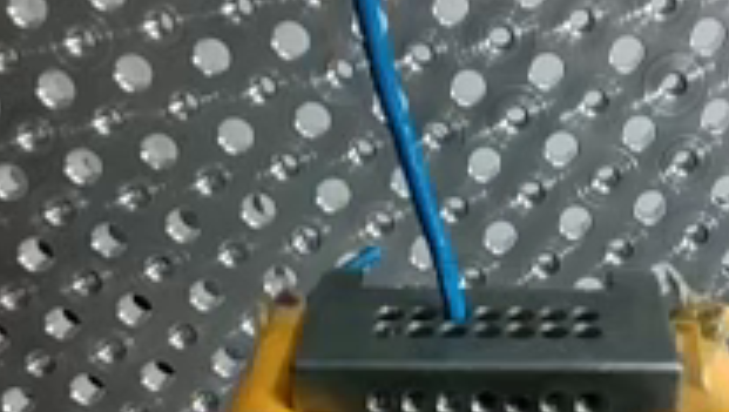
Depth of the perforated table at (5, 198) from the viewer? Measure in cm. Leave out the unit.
28.7
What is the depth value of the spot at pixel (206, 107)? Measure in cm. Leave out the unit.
27.5
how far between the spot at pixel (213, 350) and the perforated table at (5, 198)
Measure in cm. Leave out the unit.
6.6
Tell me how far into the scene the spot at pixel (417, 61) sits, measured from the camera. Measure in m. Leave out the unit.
0.267
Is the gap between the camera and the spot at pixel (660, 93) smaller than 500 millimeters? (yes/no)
Yes.
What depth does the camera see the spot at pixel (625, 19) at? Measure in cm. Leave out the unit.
25.7
